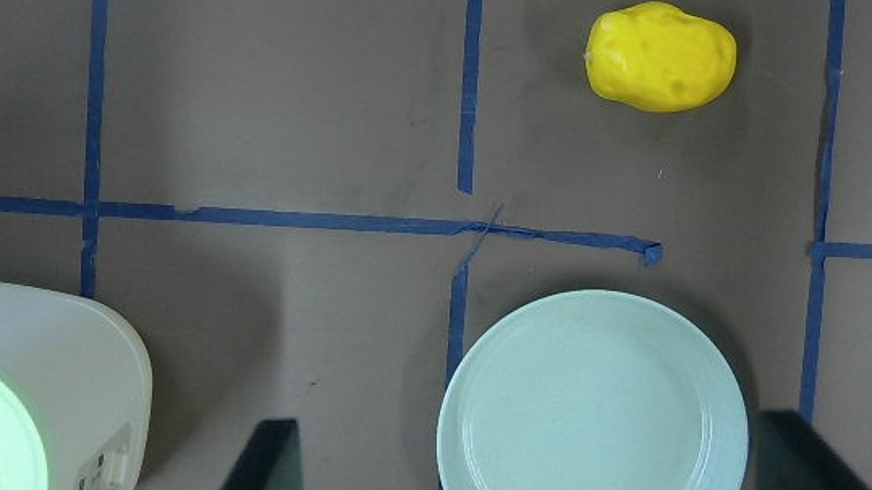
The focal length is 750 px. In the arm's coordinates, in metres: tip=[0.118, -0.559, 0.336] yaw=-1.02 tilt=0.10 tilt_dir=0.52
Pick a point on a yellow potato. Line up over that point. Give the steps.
Yellow potato: at (656, 59)
Spot straight below the gripper: (487, 253)
Offset right in the picture: about 0.099 m
Offset up in the picture: about 0.119 m
Picture right, in the arm's axes = (cos(yaw), sin(yaw)) = (cos(-1.02), sin(-1.02)) = (0.523, -0.852)
Picture up, in the arm's axes = (-sin(yaw), cos(yaw)) = (0.852, 0.523)
Move = offset right * picture right + offset up * picture up = 0.099 * (0.523, -0.852) + 0.119 * (0.852, 0.523) = (0.153, -0.022) m
Target = tip + move = (0.118, -0.559) + (0.153, -0.022) = (0.271, -0.581) m
Length of the move = sqrt(0.153^2 + (-0.022)^2) = 0.155 m
Lined up to begin with (within 0.02 m)? 0.155 >= 0.02, so no
